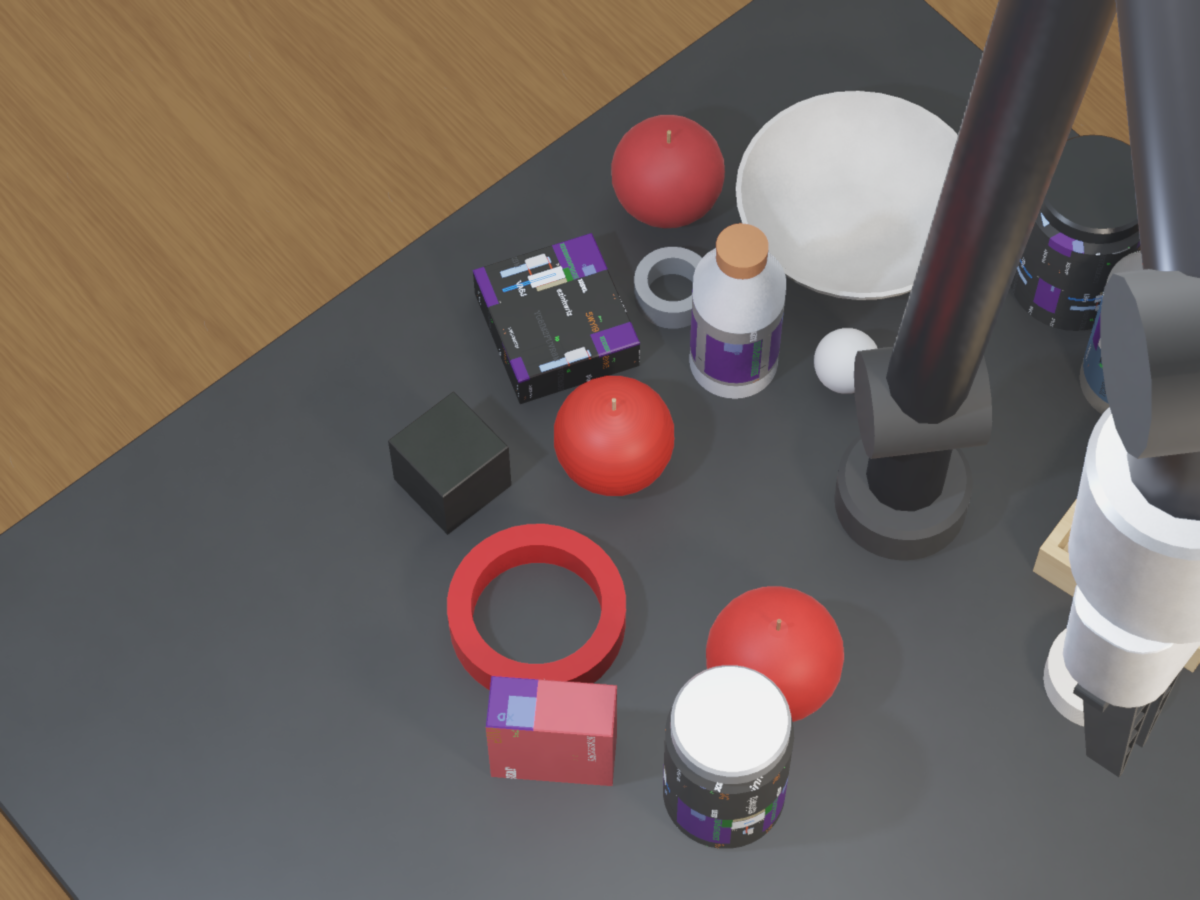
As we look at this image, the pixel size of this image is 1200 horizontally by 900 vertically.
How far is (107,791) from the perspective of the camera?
1.526m

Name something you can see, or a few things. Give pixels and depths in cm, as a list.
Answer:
- bottle (737, 314): 156.3 cm

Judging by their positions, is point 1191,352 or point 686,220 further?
point 686,220

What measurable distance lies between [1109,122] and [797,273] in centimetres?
98.5

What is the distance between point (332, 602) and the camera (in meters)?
1.581

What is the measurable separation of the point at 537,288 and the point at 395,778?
31.9cm

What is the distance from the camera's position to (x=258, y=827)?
1.515m

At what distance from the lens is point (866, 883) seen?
1.498 meters

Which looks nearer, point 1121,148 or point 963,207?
point 963,207

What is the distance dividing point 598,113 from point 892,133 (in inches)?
7.51

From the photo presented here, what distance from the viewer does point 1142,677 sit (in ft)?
3.247

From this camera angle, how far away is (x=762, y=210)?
1.689 meters

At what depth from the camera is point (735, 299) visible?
155.8 cm

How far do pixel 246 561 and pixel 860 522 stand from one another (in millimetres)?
363

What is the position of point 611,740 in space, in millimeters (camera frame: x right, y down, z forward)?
(6, 158, 1465)

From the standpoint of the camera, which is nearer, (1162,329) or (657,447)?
(1162,329)

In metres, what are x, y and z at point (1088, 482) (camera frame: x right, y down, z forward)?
(0.169, 0.011, 0.935)

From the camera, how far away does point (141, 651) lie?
61.68 inches
